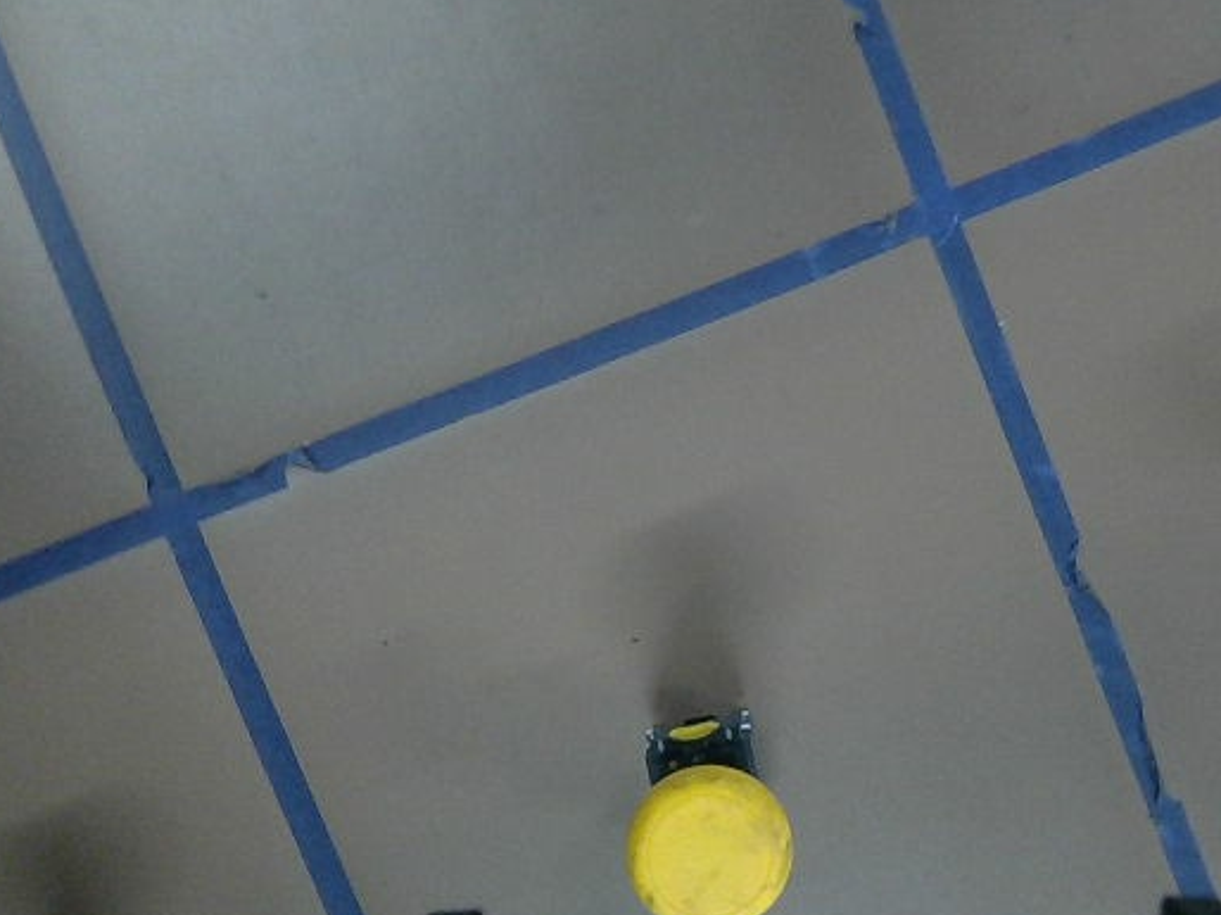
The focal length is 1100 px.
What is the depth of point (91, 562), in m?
0.322
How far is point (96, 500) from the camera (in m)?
0.322
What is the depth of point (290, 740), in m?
0.325
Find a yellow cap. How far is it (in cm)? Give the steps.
Pixel: (711, 840)
Edges: (628, 849), (792, 849)
Apparent size = 792 − 628 = 164 px
Physical size ≈ 3.8 cm
Distance from the camera = focal length × physical size ÷ apparent size = 1100 × 3.8 ÷ 164 = 25.5 cm
